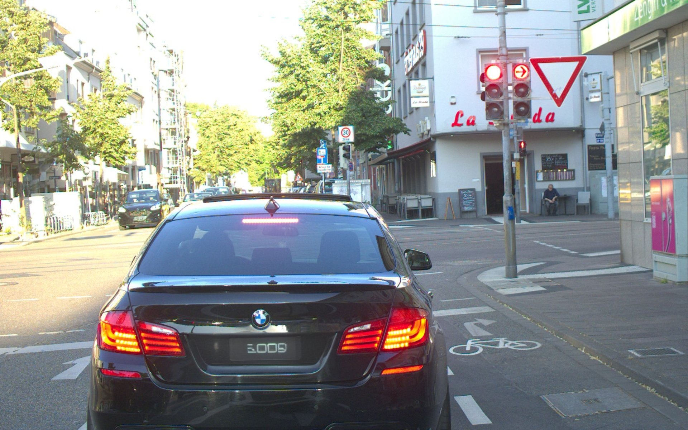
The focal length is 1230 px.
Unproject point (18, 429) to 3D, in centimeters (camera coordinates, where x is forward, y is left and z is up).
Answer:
(789, 208, -139)

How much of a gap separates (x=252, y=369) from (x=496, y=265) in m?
15.6

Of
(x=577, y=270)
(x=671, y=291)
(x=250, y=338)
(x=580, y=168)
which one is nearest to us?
(x=250, y=338)

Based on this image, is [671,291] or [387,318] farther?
[671,291]

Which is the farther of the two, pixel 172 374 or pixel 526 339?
pixel 526 339

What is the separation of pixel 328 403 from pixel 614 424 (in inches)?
104

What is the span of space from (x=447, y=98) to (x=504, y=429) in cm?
3957

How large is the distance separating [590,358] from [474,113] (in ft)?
120

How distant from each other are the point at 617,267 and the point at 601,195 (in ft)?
93.1

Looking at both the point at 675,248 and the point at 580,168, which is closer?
the point at 675,248

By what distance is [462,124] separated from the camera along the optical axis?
153 feet

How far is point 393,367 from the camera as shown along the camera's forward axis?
558cm

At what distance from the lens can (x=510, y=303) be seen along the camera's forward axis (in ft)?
48.4

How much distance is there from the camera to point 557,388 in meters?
8.82

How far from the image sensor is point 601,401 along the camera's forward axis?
27.0 ft

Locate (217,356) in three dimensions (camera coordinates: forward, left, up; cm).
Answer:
(568, 57, -67)

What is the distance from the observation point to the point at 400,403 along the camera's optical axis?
554 cm

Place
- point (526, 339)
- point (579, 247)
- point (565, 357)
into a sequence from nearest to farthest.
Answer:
1. point (565, 357)
2. point (526, 339)
3. point (579, 247)

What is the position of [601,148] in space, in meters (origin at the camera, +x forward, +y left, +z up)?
(47.16, -9.96, 2.38)

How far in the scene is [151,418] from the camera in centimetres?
558

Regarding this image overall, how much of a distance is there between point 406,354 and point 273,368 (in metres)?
0.62

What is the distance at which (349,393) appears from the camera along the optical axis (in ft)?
18.1

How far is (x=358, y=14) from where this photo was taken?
50.6 m
